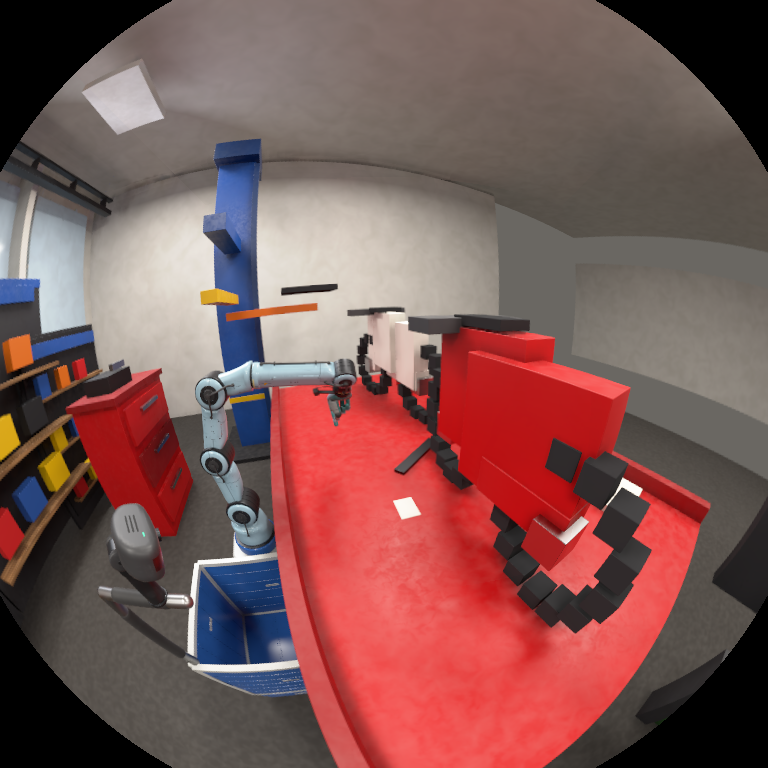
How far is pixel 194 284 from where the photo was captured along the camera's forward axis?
3.21 m

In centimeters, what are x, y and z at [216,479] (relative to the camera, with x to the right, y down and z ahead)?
(-59.4, 33.9, 76.4)

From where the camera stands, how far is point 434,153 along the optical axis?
3180mm

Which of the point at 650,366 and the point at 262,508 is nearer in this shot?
the point at 262,508

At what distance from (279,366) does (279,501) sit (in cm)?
45.3

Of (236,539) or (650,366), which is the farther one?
(650,366)

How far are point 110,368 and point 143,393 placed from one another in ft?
1.21

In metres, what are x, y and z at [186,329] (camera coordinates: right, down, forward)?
(-3.161, -0.872, 3.344)

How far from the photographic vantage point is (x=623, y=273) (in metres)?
5.10

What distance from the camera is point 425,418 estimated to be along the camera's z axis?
4.856ft

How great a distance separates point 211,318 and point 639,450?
6.38 metres

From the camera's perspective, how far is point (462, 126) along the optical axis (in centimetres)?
230.8

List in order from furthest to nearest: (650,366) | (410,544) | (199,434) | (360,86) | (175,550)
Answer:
(650,366) > (199,434) > (360,86) > (175,550) > (410,544)

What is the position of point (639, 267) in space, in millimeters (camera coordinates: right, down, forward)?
(7402, -3375, 4527)

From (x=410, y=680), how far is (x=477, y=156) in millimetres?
5507

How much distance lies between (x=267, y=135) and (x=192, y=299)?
2.75 meters

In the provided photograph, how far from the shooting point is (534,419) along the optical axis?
472 millimetres

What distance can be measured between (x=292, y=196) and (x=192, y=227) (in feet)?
5.65

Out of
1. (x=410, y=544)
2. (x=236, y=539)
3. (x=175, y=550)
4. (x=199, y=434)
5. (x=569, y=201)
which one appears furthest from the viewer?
(x=569, y=201)

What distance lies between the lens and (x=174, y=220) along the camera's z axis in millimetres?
2710

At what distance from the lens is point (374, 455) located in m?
1.21

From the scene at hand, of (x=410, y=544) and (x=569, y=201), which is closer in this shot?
(x=410, y=544)

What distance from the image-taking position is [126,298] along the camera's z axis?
2710 millimetres
